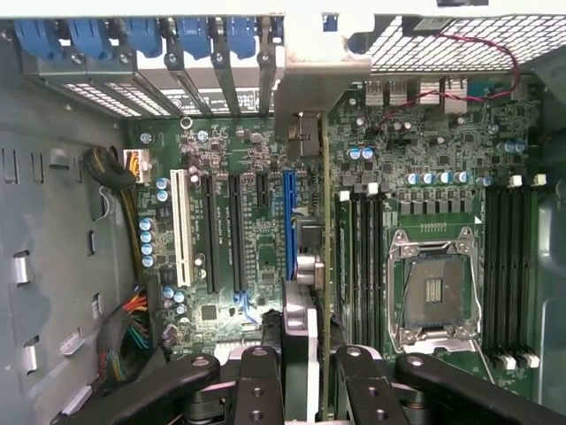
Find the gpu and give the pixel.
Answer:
[309,239]

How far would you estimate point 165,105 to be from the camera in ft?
0.716

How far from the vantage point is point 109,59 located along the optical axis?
147 millimetres

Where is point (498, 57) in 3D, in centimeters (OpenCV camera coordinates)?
(12.8, -9.5, 20.4)

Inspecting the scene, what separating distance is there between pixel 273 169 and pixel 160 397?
200 mm

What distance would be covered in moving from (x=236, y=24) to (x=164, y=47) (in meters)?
0.035

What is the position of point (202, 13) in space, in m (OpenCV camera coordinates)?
(-0.026, -0.065, 0.111)

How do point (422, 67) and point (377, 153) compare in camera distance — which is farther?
point (377, 153)

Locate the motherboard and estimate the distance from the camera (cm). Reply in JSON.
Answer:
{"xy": [248, 177], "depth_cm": 26.5}

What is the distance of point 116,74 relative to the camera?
0.152m

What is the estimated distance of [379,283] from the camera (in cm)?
27.8

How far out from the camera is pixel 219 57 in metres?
0.152

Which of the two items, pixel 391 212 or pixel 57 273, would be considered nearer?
pixel 57 273

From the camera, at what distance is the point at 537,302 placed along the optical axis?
0.946 ft

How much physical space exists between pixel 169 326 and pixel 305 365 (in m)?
0.183

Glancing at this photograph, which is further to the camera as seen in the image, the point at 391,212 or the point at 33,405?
the point at 391,212

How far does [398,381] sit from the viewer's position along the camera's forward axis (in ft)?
0.325

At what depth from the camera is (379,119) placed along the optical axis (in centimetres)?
26.7

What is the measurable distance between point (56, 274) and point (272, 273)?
0.483ft
